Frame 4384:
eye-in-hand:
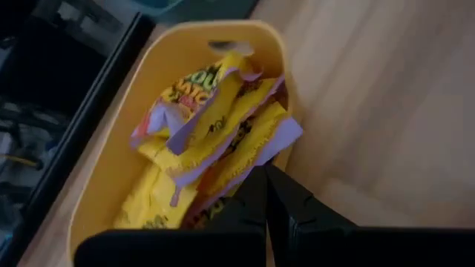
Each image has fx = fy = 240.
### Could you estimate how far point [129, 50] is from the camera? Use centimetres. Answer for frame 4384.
27.2 centimetres

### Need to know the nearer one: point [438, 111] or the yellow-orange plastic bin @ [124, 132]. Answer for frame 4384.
Point [438, 111]

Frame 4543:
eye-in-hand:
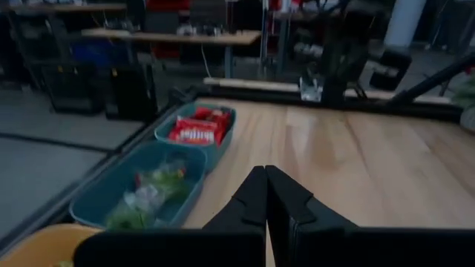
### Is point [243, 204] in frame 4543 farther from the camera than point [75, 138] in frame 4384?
Nope

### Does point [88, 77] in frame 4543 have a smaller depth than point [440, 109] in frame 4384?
Nope

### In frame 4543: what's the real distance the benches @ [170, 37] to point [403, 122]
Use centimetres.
234.9 centimetres

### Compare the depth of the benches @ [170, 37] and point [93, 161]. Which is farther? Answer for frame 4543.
The benches @ [170, 37]

